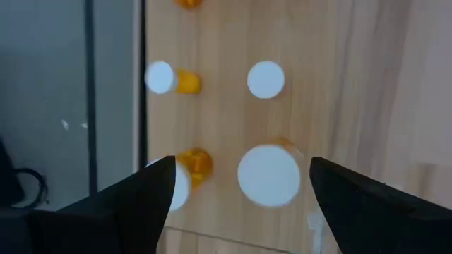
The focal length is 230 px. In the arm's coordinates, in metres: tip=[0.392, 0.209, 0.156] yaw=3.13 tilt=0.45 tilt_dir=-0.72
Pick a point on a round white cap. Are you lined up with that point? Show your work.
Round white cap: pixel (160, 77)
Spot straight below the gripper: (267, 153)
Offset right in the picture ≈ -0.080 m
Offset up in the picture ≈ 0.055 m
Picture right, in the arm's axes = (cos(yaw), sin(yaw)) = (cos(3.13), sin(3.13)) = (-1.000, 0.012)
Picture up, in the arm's axes = (-sin(yaw), cos(yaw)) = (-0.012, -1.000)
Move = offset right × picture right + offset up × picture up = -0.080 × (-1.000, 0.012) + 0.055 × (-0.012, -1.000) = (0.079, -0.056) m
Goal = tip + move = (0.392, 0.209) + (0.079, -0.056) = (0.471, 0.153) m
Length of the move = √(0.079² + (-0.056)²) = 0.097 m
Lined up (within 0.02 m)? 0.097 ≥ 0.02, so no
